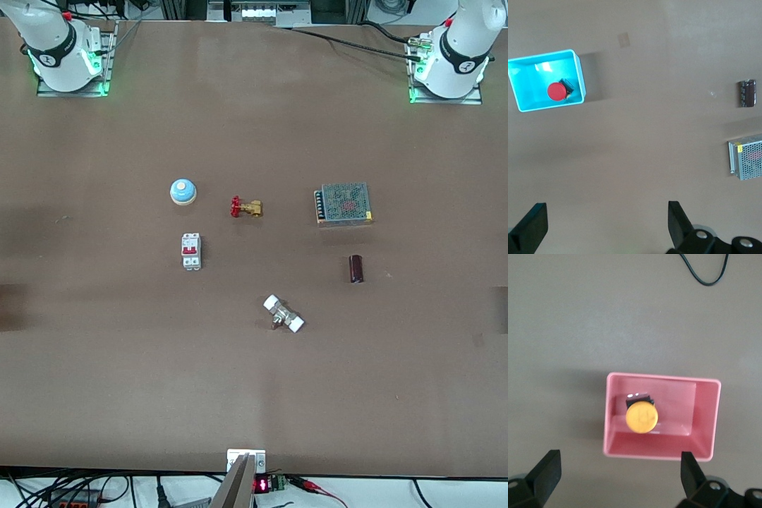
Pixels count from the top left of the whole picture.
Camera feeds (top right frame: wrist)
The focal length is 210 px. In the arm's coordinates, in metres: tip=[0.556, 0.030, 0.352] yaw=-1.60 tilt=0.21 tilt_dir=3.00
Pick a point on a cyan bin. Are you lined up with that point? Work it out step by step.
Cyan bin: pixel (543, 54)
Spot straight below the gripper: (621, 111)
Gap right in the picture: about -0.149 m
Gap up in the picture: about 0.133 m
Picture right, in the arm's axes = (cos(yaw), sin(yaw)) = (cos(-1.60), sin(-1.60)) = (-0.029, -1.000)
Picture up, in the arm's axes = (-sin(yaw), cos(yaw)) = (1.000, -0.029)
Move = gap right * picture right + gap up * picture up = -0.149 * (-0.029, -1.000) + 0.133 * (1.000, -0.029) = (0.137, 0.145) m
New position = tip + move = (0.556, 0.030) + (0.137, 0.145) = (0.693, 0.175) m
Length of the move = sqrt(0.137^2 + 0.145^2) = 0.199 m
Lined up (within 0.02 m)? 0.199 >= 0.02, so no
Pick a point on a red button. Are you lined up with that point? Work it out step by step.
Red button: pixel (555, 91)
Spot straight below the gripper: (621, 111)
Gap right in the picture: about -0.129 m
Gap up in the picture: about 0.060 m
Picture right, in the arm's axes = (cos(yaw), sin(yaw)) = (cos(-1.60), sin(-1.60)) = (-0.029, -1.000)
Picture up, in the arm's axes = (-sin(yaw), cos(yaw)) = (1.000, -0.029)
Move = gap right * picture right + gap up * picture up = -0.129 * (-0.029, -1.000) + 0.060 * (1.000, -0.029) = (0.064, 0.127) m
New position = tip + move = (0.556, 0.030) + (0.064, 0.127) = (0.620, 0.157) m
Length of the move = sqrt(0.064^2 + 0.127^2) = 0.142 m
Lined up (within 0.02 m)? 0.142 >= 0.02, so no
